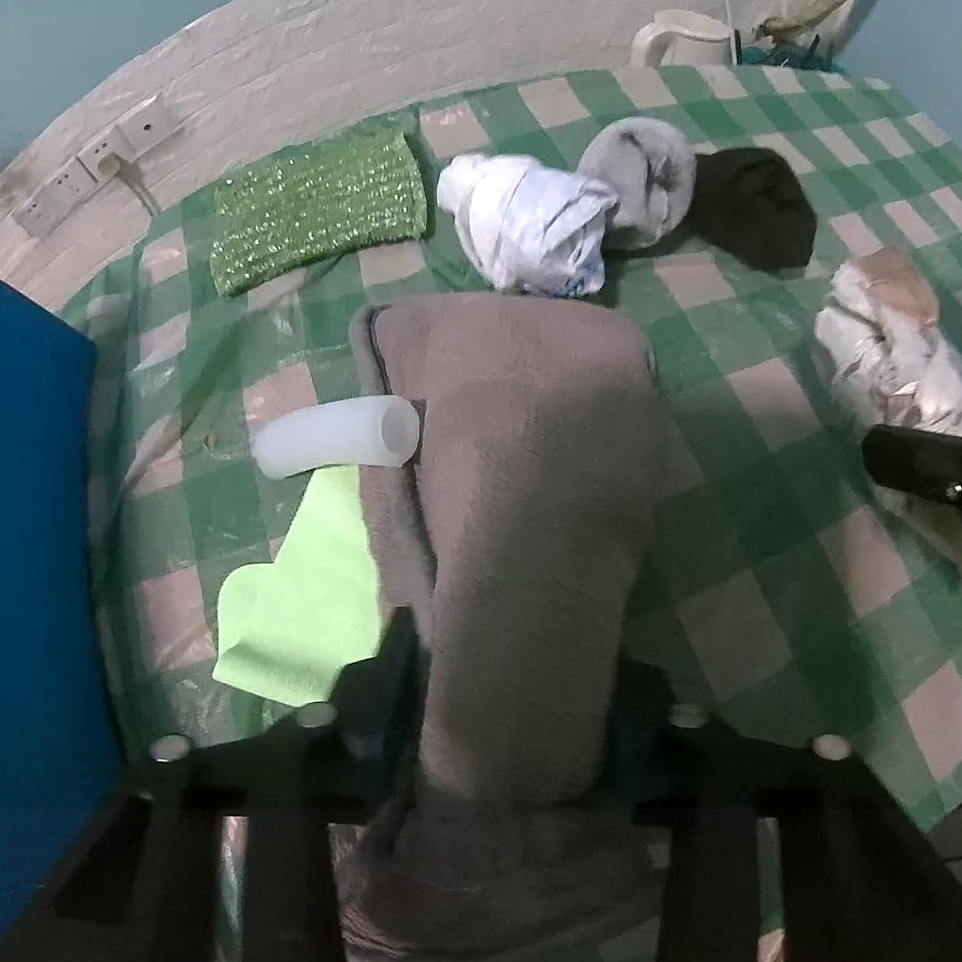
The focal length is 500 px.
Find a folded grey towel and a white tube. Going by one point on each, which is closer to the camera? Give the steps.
Folded grey towel: pixel (526, 464), depth ≈ 11.0 cm
White tube: pixel (339, 448), depth ≈ 14.3 cm
Compare the depths: 11.0 < 14.3
Closer: folded grey towel
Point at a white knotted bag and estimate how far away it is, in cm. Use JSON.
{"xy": [526, 220], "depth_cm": 14.9}
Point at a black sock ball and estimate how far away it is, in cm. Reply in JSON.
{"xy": [754, 204], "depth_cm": 15.5}
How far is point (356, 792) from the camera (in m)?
0.07
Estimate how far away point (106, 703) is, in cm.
13.8
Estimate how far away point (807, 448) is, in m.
0.16
